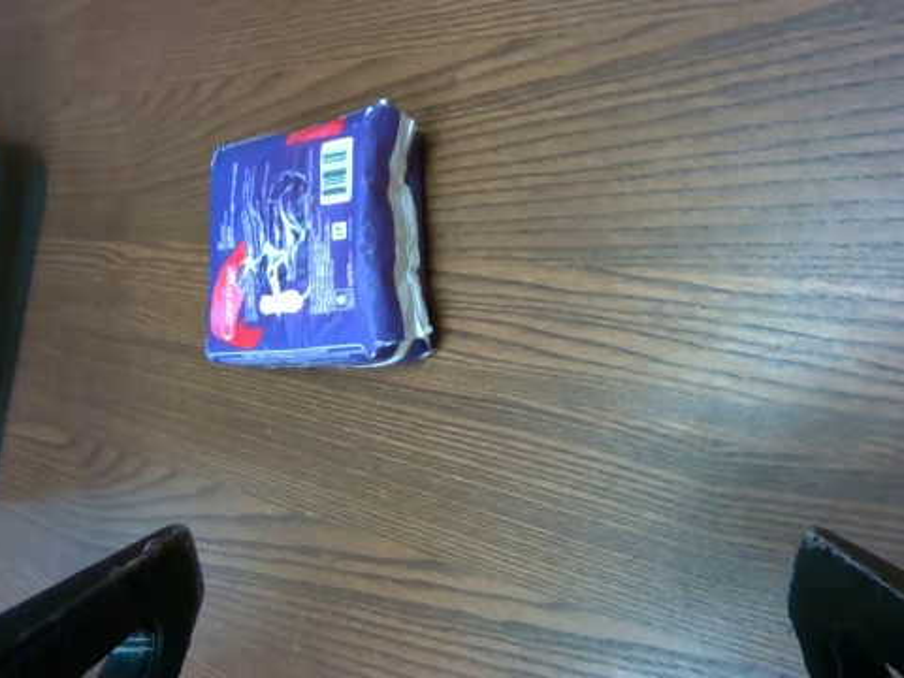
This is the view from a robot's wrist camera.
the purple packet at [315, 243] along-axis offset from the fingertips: 0.22 metres.
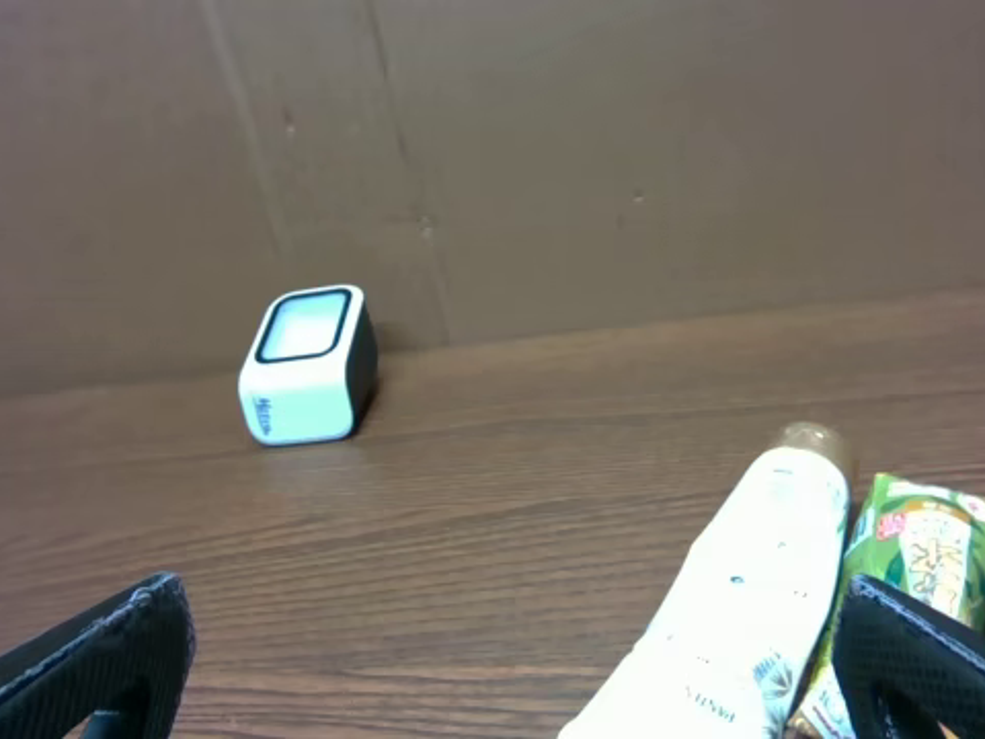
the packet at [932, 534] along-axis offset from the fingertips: 0.14 metres.
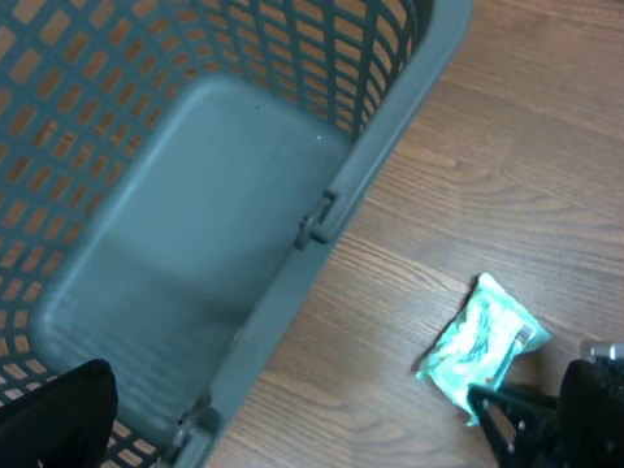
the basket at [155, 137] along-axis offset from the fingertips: 0.40 metres.
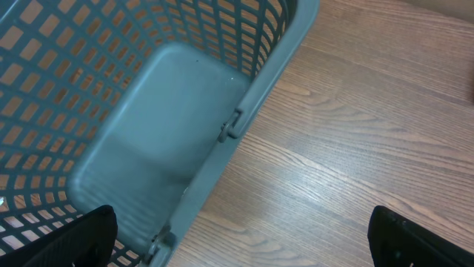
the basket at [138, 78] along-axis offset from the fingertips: 0.40 metres.
